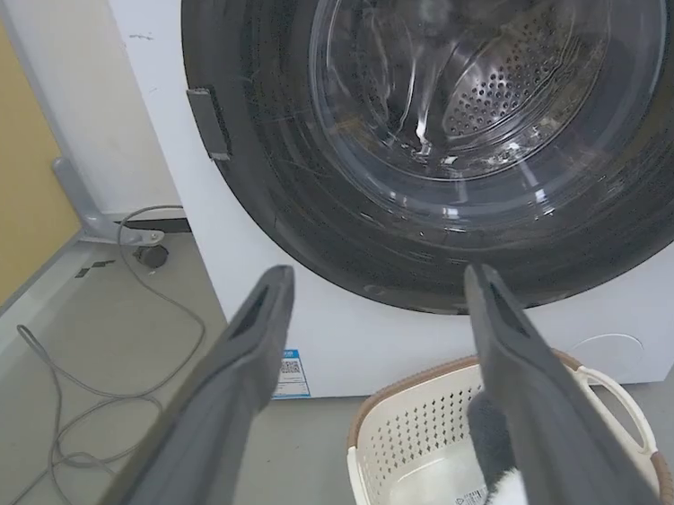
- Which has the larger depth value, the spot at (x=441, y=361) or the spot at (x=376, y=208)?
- The spot at (x=441, y=361)
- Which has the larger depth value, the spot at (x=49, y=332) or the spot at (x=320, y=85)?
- The spot at (x=49, y=332)
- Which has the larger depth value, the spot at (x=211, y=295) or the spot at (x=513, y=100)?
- The spot at (x=211, y=295)
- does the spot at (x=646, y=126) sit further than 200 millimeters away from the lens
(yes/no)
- Yes
